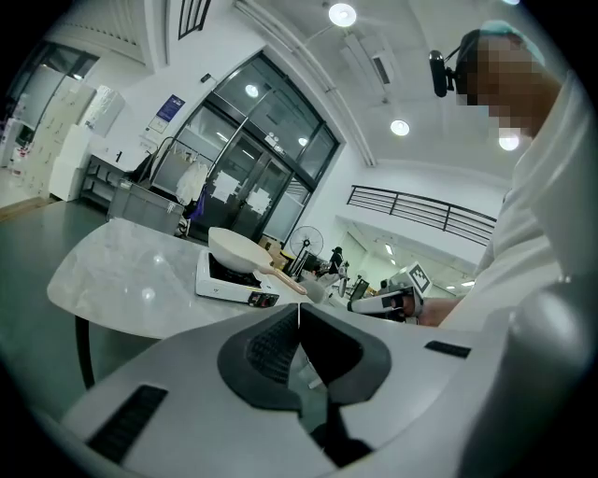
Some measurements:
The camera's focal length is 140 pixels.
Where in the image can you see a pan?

(239, 249)

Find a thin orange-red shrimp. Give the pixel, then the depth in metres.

I can't find the thin orange-red shrimp in this picture.

